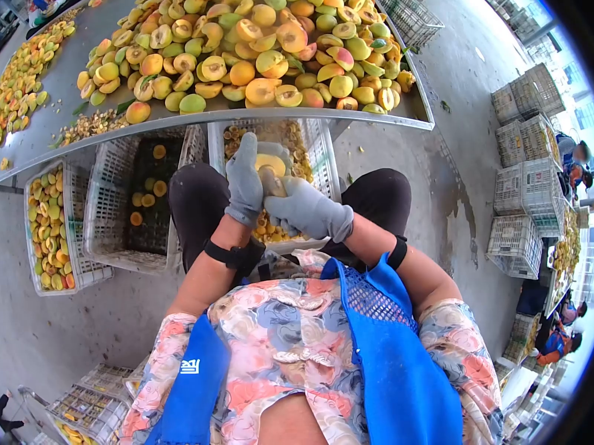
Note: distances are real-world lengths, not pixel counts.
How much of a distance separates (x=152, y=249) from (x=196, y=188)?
1.953 ft

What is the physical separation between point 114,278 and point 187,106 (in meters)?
0.838

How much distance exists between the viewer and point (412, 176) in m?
1.030

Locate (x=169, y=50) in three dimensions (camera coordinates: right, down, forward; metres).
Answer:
(-0.301, -0.437, 0.379)

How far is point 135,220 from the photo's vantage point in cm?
75.3

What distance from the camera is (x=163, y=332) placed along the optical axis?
261mm

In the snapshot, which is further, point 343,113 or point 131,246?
point 131,246

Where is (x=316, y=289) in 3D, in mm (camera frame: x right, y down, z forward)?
(30, 96, 316)

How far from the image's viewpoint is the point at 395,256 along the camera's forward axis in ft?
1.009

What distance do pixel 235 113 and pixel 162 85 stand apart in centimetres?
21.3

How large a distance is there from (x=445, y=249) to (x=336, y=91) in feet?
3.486

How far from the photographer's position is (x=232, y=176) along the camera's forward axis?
340mm

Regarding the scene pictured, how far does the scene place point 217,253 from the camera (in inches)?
13.48

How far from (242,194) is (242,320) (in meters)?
0.187

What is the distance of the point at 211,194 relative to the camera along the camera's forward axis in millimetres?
393

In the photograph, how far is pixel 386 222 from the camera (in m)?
0.450

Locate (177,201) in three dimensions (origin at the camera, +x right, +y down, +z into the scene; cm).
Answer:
(-22.0, -4.0, 37.8)

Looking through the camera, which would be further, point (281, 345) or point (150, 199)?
point (150, 199)

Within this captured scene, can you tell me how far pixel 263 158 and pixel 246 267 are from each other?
7.71 inches

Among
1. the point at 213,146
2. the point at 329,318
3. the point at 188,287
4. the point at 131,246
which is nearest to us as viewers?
the point at 329,318

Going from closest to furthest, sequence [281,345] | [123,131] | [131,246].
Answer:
1. [281,345]
2. [123,131]
3. [131,246]

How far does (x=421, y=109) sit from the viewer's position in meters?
0.566

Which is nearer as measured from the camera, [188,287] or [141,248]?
[188,287]
